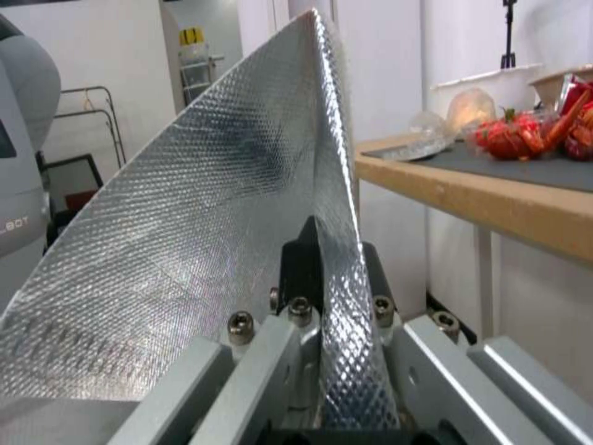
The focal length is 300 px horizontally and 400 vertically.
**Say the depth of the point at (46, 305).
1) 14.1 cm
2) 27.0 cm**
1) 14.1 cm

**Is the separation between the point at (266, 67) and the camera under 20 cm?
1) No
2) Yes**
2) Yes

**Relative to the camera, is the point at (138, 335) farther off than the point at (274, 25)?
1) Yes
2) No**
2) No

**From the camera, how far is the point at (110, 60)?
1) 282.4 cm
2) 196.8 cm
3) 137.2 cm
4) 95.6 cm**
1) 282.4 cm

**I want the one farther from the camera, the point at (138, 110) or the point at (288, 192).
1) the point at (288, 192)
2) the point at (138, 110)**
2) the point at (138, 110)

